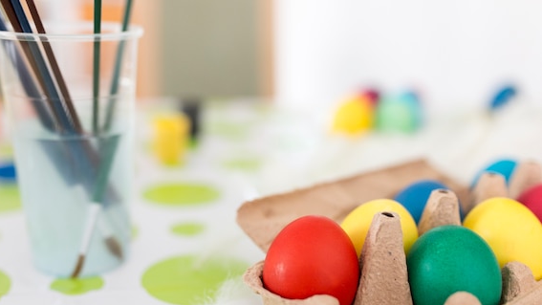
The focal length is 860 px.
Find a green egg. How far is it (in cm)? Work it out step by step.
Location: (452, 270)
Endpoints: (407, 268), (500, 272)
Size in the image = sqrt((500 - 407)**2 + (272 - 268)**2) = 93 px
Real size ~ 4.4 cm
Distance = focal length * real size / size in the image = 860 * 4.4 / 93 = 40.7 cm
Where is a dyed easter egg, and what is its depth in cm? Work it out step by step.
Location: (313, 262)
Endpoints: (268, 250), (358, 273)
Size in the image = sqrt((358 - 268)**2 + (273 - 250)**2) = 93 px
Real size ~ 4.4 cm
Distance = focal length * real size / size in the image = 860 * 4.4 / 93 = 40.7 cm
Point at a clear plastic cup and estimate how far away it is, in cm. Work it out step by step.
Location: (73, 141)
Endpoints: (63, 26), (82, 274)
Size in the image = sqrt((82 - 63)**2 + (274 - 26)**2) = 249 px
Real size ~ 13.8 cm
Distance = focal length * real size / size in the image = 860 * 13.8 / 249 = 47.7 cm
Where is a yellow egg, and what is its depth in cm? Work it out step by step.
Location: (366, 217)
Endpoints: (340, 224), (414, 222)
Size in the image = sqrt((414 - 340)**2 + (224 - 222)**2) = 74 px
Real size ~ 3.9 cm
Distance = focal length * real size / size in the image = 860 * 3.9 / 74 = 45.3 cm
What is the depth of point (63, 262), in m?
0.483
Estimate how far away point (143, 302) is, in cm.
46.2
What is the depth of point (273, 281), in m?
0.408
